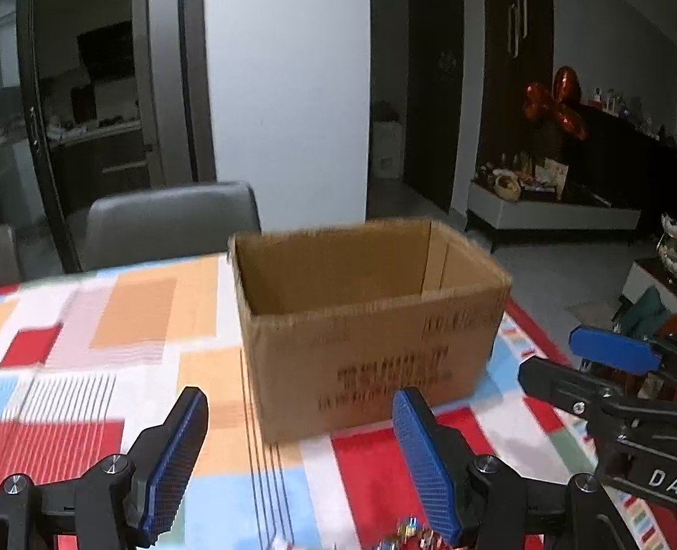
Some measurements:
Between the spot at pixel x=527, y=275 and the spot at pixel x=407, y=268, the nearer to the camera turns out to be the spot at pixel x=407, y=268.
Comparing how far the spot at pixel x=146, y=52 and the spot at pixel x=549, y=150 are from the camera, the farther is the spot at pixel x=549, y=150.
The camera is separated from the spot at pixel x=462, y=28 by 7.0ft.
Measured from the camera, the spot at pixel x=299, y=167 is 4.5ft away.
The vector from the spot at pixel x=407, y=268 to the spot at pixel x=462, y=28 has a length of 8.7ft.
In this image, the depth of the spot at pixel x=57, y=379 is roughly 1.1ft.
